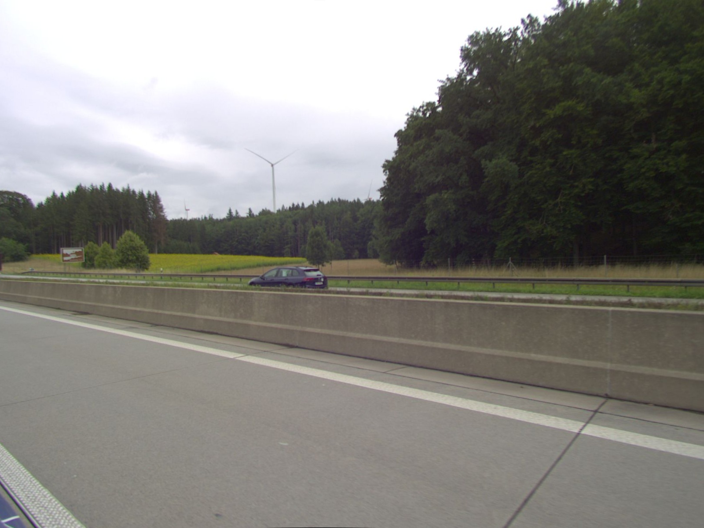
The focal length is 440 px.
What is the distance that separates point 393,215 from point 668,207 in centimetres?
4208

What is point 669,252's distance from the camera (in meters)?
39.9

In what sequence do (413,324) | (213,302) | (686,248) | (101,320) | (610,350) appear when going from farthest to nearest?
1. (686,248)
2. (101,320)
3. (213,302)
4. (413,324)
5. (610,350)

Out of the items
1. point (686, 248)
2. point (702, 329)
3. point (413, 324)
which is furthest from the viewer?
point (686, 248)

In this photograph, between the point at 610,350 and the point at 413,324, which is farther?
the point at 413,324

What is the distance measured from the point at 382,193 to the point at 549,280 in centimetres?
4597

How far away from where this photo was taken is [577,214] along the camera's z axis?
136ft

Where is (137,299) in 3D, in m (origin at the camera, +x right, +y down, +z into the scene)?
(-6.15, 1.01, 12.21)

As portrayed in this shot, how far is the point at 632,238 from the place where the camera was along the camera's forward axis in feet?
173

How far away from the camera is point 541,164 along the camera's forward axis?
41766 millimetres

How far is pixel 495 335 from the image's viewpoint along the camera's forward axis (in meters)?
5.95

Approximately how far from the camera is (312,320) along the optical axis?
26.1 feet

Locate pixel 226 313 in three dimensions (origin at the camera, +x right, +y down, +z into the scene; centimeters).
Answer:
(-280, 109, 961)

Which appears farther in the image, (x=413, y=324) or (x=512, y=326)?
(x=413, y=324)

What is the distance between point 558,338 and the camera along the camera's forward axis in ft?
18.2

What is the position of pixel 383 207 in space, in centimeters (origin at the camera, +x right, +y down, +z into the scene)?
(484, -855, 6913)

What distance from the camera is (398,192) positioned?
67.9 m

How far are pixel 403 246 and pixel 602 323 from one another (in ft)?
228

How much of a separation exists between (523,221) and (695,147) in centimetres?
1372

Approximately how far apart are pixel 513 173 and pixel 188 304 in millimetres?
36515

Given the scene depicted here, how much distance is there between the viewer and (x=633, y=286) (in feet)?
75.1

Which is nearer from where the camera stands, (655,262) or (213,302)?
(213,302)

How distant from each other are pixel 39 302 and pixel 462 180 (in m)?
38.9
